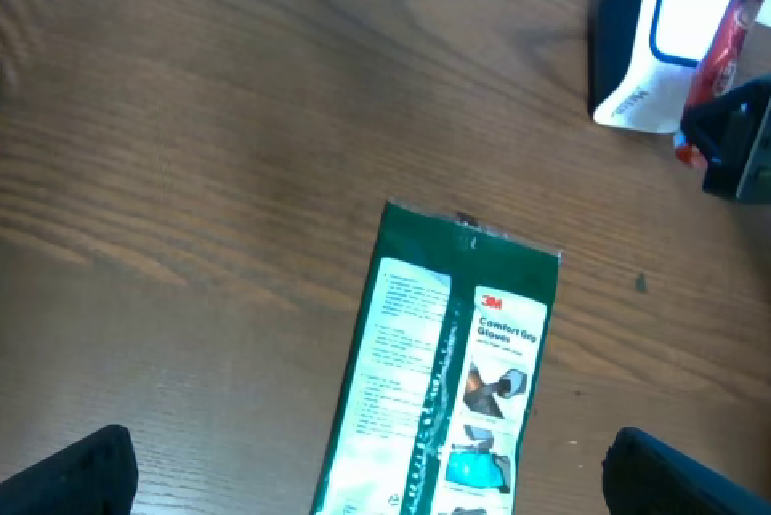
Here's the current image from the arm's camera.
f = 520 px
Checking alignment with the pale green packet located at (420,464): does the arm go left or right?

Right, judging by the image.

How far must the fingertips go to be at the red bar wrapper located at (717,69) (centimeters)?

38.0cm, roughly.

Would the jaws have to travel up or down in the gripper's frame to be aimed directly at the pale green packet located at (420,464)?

It's down.

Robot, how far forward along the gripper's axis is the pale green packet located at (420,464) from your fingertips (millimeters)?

182mm along the approach axis.

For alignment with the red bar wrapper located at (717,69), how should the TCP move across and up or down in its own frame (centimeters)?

Shift 23.3cm right and 4.2cm up.

